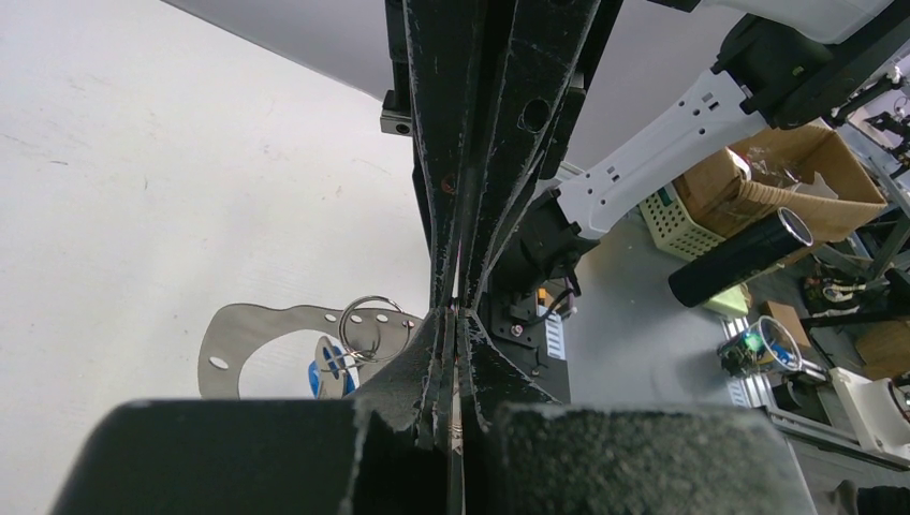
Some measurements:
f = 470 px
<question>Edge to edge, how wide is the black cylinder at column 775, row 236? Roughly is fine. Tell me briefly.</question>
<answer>My estimate is 67 millimetres.</answer>
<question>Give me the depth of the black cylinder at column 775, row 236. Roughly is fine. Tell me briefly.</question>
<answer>I'd estimate 677 millimetres.</answer>
